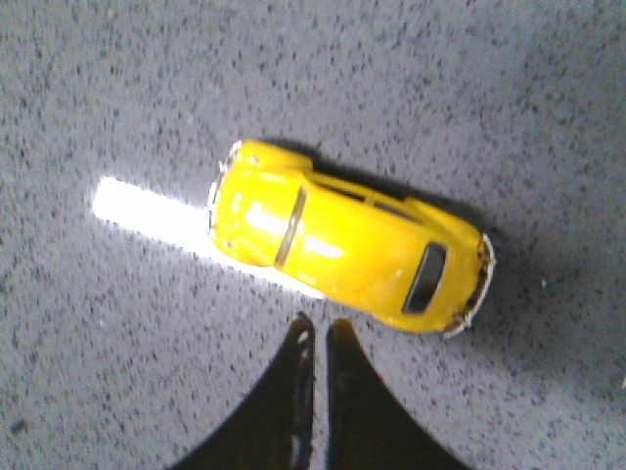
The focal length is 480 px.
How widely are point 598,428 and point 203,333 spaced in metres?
0.160

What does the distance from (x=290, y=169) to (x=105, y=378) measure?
13.3 centimetres

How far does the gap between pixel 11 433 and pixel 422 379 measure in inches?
7.72

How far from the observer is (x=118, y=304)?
0.214 metres

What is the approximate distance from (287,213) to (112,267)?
0.097 m

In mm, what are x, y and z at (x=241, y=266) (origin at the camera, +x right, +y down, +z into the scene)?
(-32, 18, 202)

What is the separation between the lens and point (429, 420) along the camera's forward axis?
7.62 inches

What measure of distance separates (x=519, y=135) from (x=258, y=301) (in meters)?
0.121

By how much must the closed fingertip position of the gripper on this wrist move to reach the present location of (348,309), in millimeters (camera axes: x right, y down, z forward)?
(12, 3, 79)

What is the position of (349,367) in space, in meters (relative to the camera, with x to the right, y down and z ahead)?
(0.006, 0.027, 0.089)

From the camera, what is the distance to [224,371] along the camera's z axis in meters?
0.207

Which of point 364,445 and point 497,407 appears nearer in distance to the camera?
point 364,445

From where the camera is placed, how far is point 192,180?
0.203 m

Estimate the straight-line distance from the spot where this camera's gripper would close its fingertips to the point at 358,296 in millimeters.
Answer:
47

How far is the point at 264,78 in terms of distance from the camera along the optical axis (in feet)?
0.636

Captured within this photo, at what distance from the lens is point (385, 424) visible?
0.236 feet

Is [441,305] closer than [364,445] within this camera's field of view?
No

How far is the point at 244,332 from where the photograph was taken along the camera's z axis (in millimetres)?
204

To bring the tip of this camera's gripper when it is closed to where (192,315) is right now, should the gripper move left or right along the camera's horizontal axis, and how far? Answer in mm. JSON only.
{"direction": "left", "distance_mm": 54}

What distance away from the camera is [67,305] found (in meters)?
0.219

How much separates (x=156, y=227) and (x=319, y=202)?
0.084m

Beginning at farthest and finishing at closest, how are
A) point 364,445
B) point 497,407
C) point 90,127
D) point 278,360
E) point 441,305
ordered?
point 90,127
point 497,407
point 441,305
point 278,360
point 364,445

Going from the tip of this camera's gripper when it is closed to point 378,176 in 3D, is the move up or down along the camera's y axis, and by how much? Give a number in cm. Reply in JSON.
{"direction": "up", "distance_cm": 5.1}

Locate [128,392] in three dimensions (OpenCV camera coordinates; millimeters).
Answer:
(-84, 75, 217)

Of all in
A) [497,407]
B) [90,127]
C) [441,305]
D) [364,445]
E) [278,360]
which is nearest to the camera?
[364,445]

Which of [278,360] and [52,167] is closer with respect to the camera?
[278,360]

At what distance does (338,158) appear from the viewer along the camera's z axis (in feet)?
0.628
